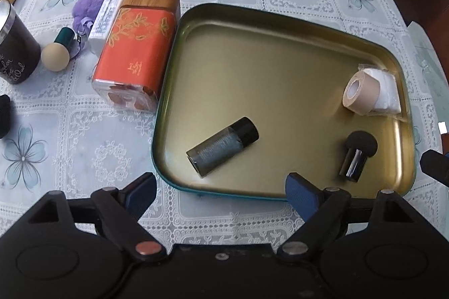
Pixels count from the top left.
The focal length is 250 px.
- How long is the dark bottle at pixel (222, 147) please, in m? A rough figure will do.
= 0.07
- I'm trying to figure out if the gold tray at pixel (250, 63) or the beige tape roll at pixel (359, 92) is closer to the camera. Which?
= beige tape roll
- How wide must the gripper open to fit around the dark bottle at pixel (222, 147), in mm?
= 28
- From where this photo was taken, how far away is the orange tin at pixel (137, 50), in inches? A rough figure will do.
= 8
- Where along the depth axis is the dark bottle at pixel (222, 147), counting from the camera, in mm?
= 233
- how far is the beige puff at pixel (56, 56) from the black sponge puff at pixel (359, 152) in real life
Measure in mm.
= 365
